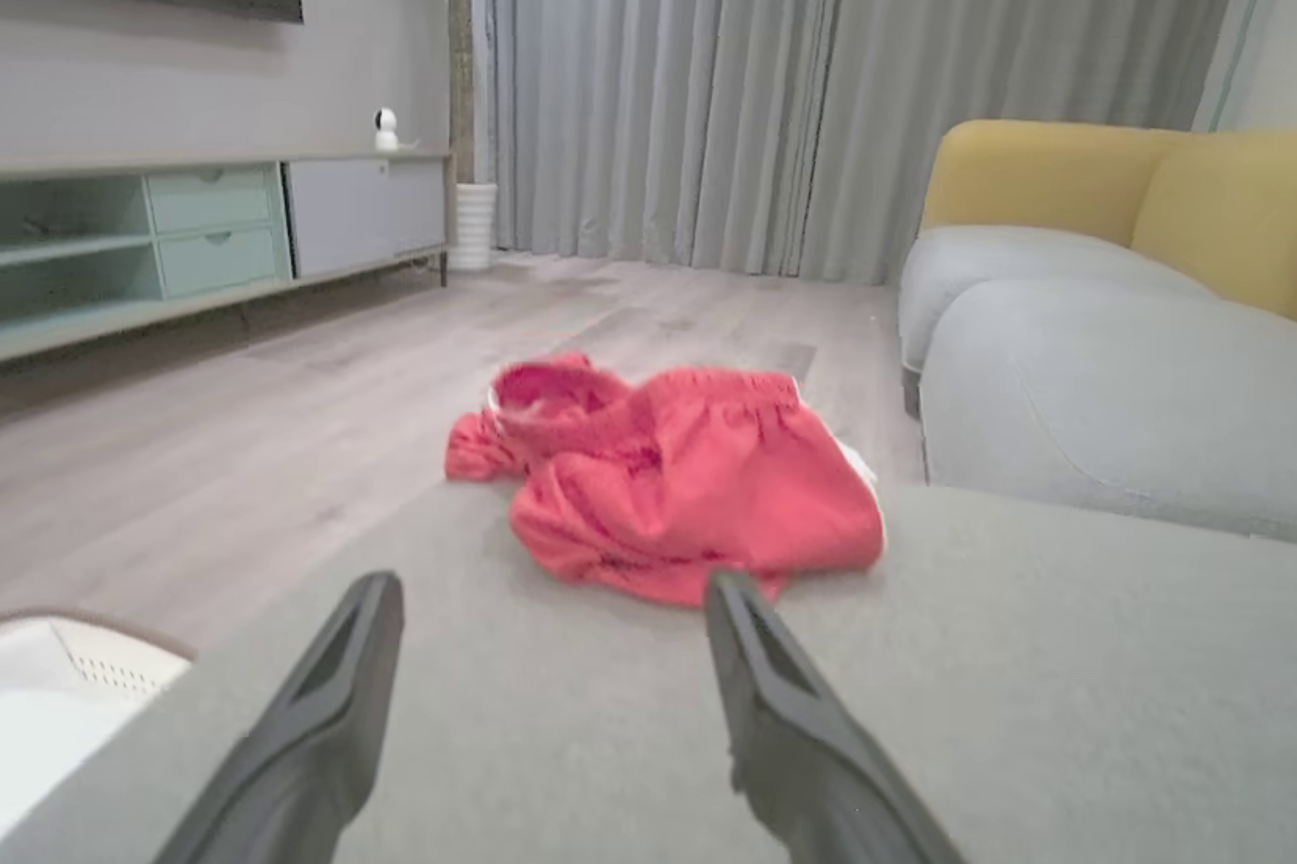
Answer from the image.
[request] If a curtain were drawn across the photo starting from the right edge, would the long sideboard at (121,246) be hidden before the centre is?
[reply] no
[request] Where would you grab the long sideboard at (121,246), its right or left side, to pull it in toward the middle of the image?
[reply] right
